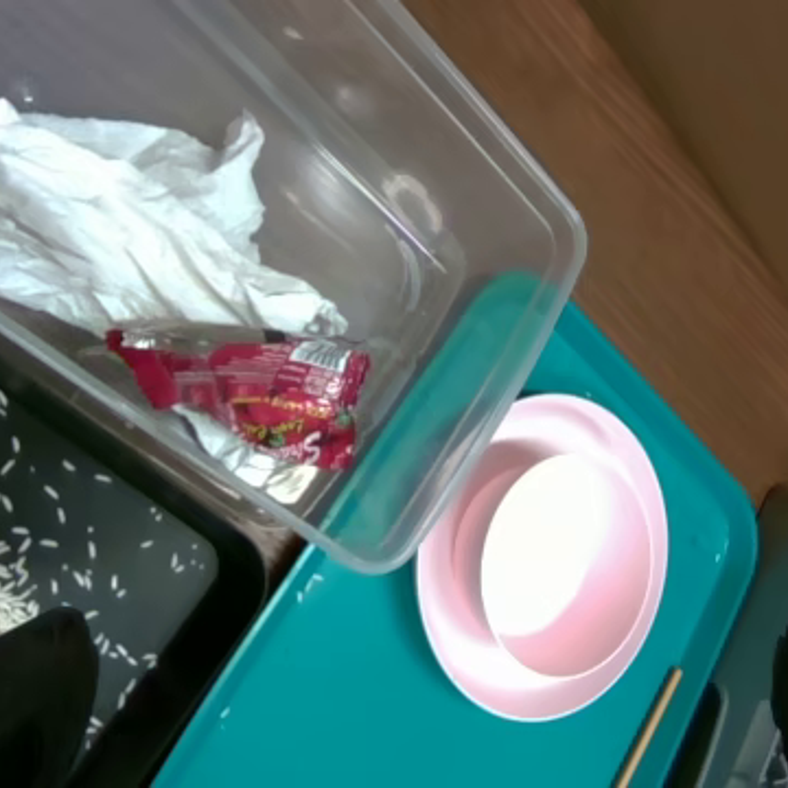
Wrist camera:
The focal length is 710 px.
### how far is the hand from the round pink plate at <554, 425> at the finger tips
337mm

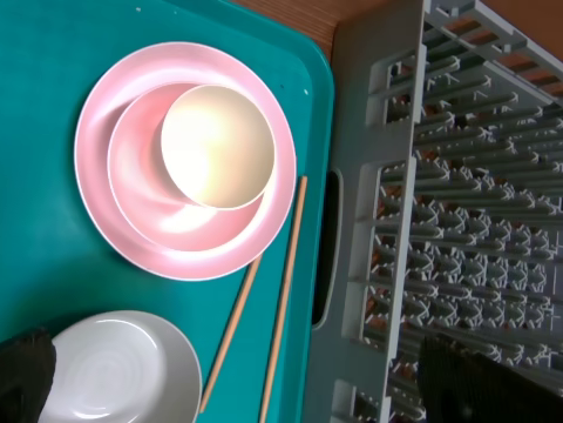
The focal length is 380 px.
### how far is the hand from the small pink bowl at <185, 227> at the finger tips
211mm

